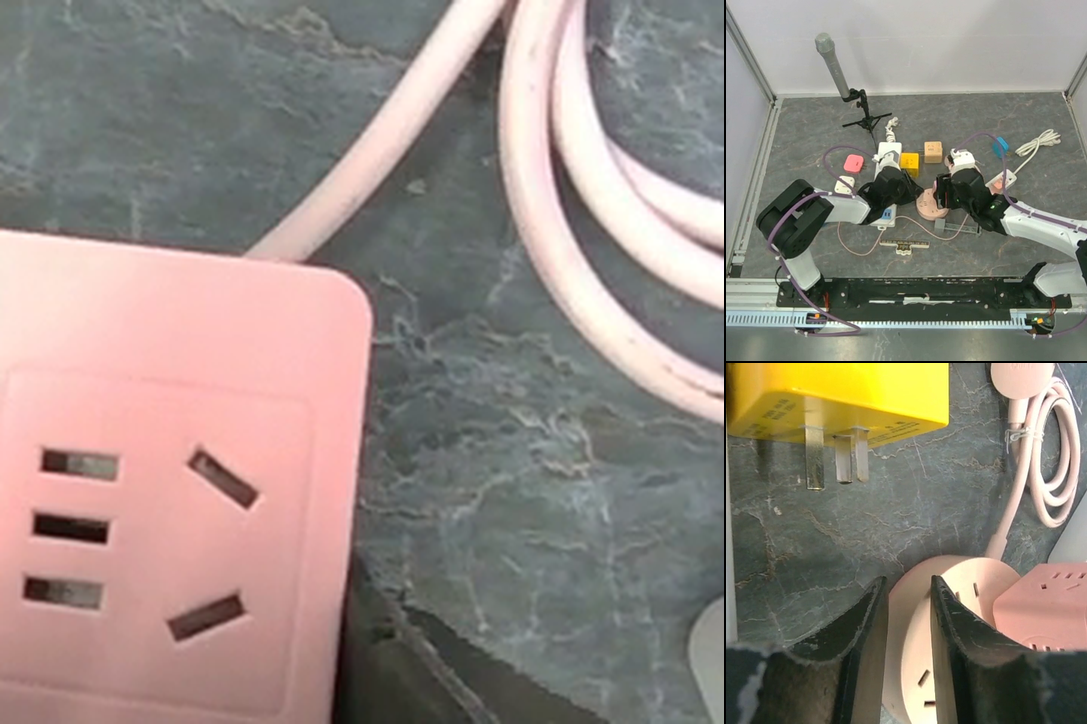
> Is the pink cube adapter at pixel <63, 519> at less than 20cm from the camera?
yes
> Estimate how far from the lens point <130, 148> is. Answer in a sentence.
Point <130, 148> sits 23.0cm from the camera.
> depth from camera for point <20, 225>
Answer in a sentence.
Point <20, 225> lies at roughly 22.8cm from the camera.
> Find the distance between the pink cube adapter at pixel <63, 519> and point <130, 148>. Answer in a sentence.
Taking depth into account, the pink cube adapter at pixel <63, 519> and point <130, 148> are 11.7cm apart.
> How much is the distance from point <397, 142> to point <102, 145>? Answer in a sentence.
Measured point to point, point <397, 142> and point <102, 145> are 5.1cm apart.
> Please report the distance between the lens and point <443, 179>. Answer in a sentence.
The estimated depth of point <443, 179> from the camera is 23.2cm.
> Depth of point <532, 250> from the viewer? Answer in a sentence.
From the lens, point <532, 250> is about 22.5cm away.
